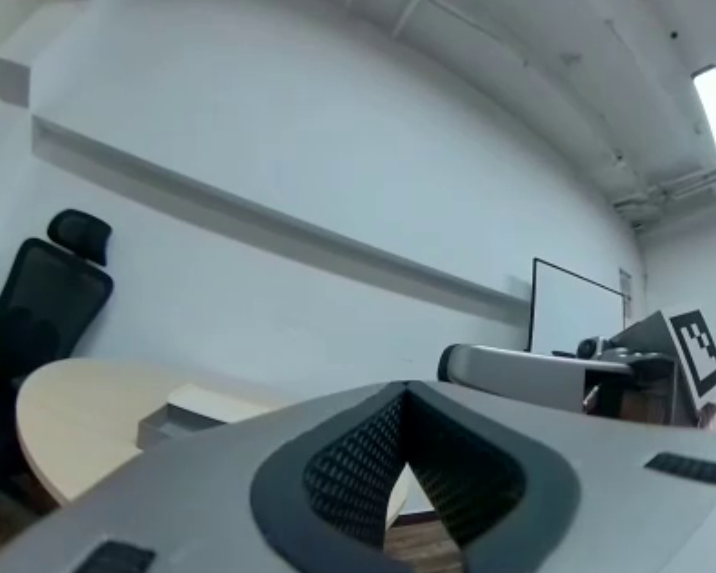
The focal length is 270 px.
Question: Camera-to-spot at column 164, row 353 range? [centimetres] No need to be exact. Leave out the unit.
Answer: 109

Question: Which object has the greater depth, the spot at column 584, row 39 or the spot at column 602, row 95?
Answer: spot at column 602, row 95

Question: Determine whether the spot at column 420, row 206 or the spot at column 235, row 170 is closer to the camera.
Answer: spot at column 235, row 170

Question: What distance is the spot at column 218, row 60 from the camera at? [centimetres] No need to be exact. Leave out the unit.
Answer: 111

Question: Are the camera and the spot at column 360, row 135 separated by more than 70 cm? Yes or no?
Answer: Yes.

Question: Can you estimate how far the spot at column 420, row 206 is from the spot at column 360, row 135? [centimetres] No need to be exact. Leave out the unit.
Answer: 51

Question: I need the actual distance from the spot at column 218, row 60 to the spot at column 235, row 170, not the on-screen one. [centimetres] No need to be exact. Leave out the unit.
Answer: 69

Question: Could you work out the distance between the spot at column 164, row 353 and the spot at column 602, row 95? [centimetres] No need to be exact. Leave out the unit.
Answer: 351

